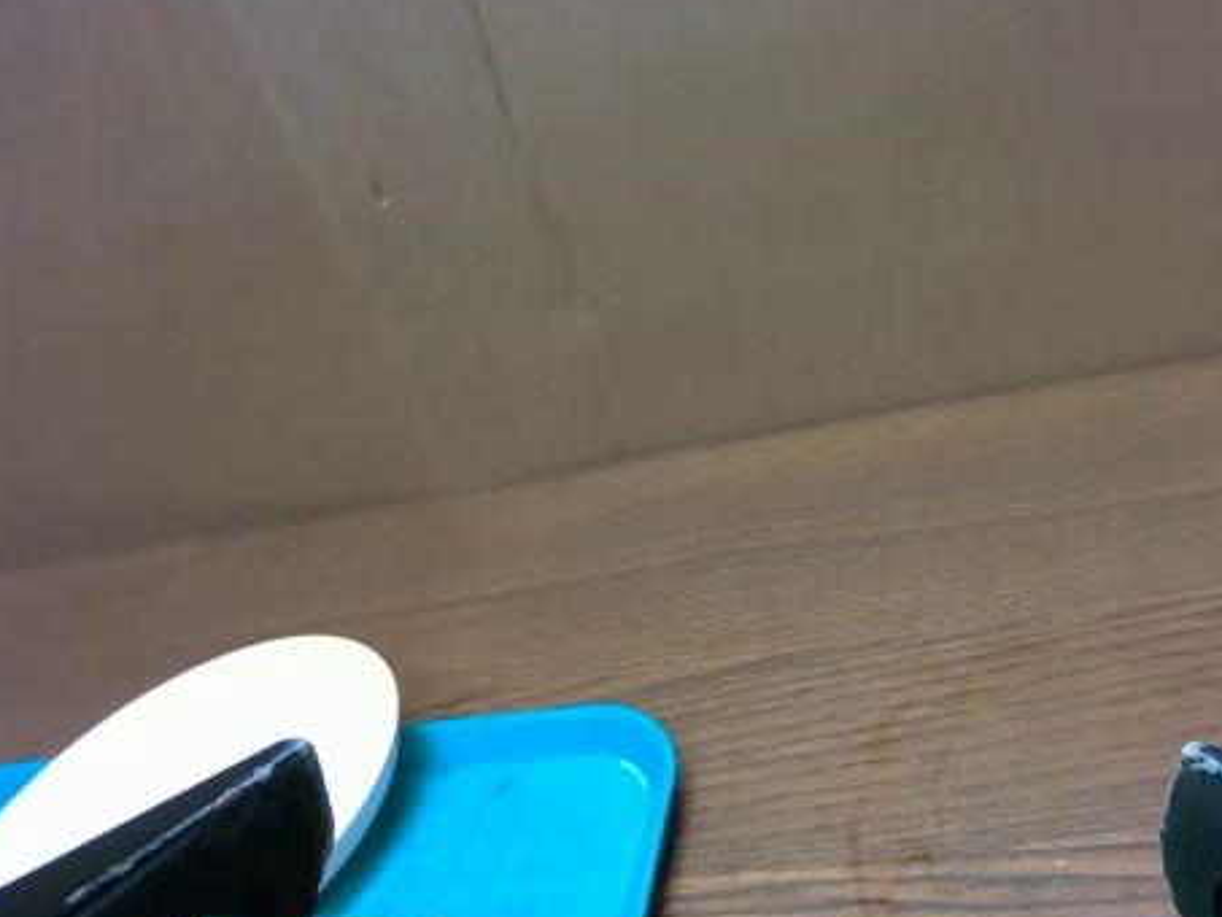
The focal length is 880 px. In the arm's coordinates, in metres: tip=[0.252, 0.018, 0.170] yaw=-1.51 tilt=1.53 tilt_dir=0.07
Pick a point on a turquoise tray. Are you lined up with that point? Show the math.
Turquoise tray: at (508, 859)
Spot straight below the gripper: below the image
Gap right in the image ~ -0.134 m
Gap up in the image ~ 0.158 m
Image right, in the arm's axes = (cos(yaw), sin(yaw)) = (cos(-1.51), sin(-1.51)) = (0.061, -0.998)
Image up, in the arm's axes = (-sin(yaw), cos(yaw)) = (0.998, 0.061)
Move = gap right * image right + gap up * image up = -0.134 * (0.061, -0.998) + 0.158 * (0.998, 0.061) = (0.150, 0.143) m
New position = tip + move = (0.252, 0.018) + (0.150, 0.143) = (0.402, 0.161) m
Length of the move = sqrt(0.150**2 + 0.143**2) = 0.207 m
Lined up (within 0.02 m)? 0.207 >= 0.02, so no
